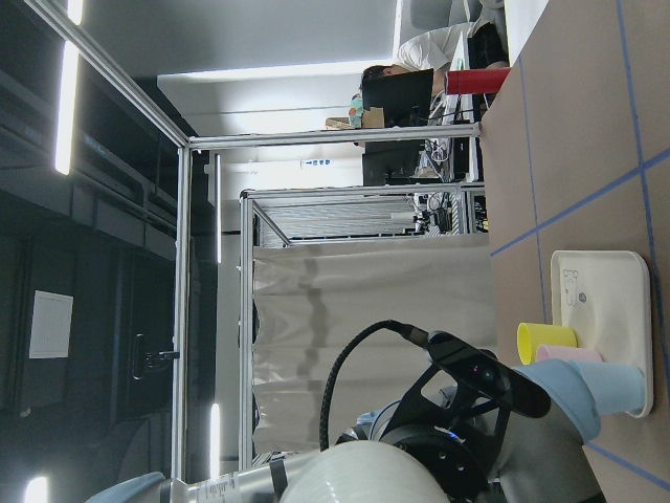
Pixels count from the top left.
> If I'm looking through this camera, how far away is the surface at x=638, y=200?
638 mm
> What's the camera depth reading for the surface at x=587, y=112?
770 mm
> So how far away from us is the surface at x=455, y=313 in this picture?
1976 mm
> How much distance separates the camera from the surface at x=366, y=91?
2219 mm
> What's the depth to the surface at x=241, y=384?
2005 mm
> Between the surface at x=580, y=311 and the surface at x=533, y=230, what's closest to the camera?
The surface at x=580, y=311
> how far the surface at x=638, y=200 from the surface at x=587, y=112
202 mm
